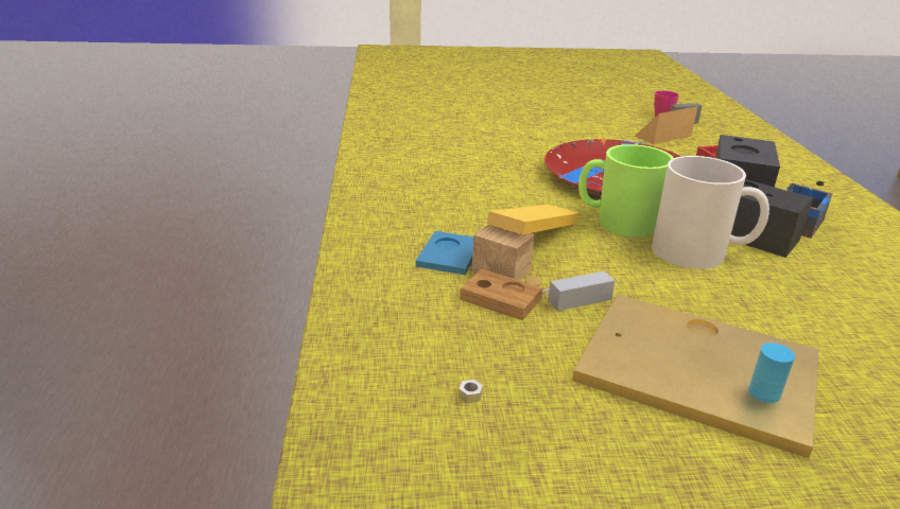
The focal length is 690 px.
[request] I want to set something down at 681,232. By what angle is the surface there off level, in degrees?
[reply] 90°
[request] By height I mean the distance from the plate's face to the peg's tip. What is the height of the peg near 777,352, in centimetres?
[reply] 4.5 cm
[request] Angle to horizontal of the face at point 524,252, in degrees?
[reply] 90°
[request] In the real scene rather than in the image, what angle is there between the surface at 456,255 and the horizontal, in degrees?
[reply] 2°
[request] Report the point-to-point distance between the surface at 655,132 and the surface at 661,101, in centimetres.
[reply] 14.7 cm
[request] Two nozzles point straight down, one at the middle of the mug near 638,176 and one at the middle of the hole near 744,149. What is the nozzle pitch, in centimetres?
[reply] 21.4 cm
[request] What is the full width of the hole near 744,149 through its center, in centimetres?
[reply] 4.0 cm
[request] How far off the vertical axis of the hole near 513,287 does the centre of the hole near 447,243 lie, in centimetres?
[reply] 13.3 cm
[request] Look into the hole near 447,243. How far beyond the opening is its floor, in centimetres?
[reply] 0.4 cm
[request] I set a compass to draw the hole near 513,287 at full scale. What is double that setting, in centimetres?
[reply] 2.5 cm
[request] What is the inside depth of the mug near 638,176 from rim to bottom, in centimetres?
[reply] 9.5 cm
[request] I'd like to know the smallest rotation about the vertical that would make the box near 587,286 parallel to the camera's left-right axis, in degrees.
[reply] 22°
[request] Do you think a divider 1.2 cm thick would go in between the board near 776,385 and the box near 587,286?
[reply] No
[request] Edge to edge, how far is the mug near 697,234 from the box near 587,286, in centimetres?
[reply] 12.1 cm
